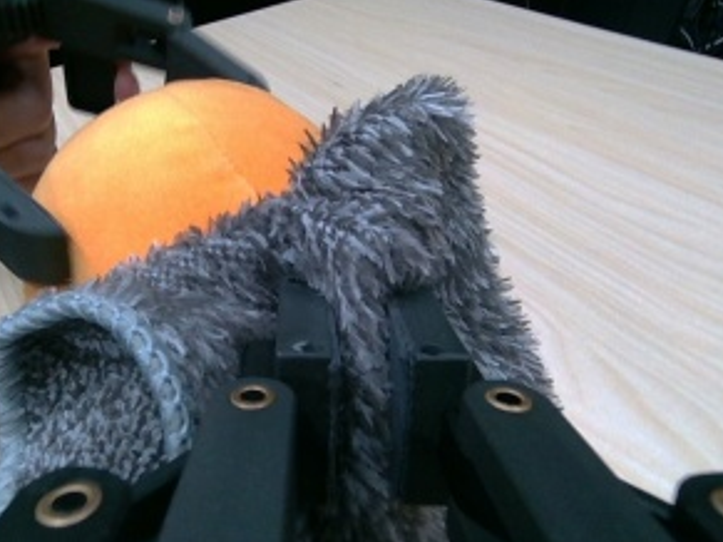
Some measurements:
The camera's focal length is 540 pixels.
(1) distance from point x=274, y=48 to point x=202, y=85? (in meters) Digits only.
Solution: 0.417
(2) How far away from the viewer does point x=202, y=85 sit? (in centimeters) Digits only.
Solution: 13.6
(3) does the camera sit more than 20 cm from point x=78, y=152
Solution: no
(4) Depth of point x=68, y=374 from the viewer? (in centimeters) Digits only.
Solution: 8.7
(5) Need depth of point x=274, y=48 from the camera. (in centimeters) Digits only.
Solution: 51.6
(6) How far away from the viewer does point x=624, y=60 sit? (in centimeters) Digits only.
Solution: 47.8
